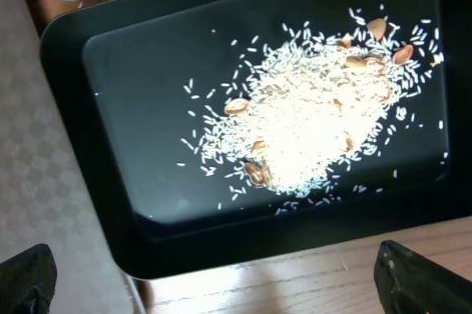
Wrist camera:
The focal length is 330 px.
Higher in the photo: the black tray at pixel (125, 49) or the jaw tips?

In the photo, the black tray at pixel (125, 49) appears higher than the jaw tips.

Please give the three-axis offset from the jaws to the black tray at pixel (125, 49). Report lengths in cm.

6.1 centimeters left, 4.2 centimeters up and 17.1 centimeters forward, relative to the hand.

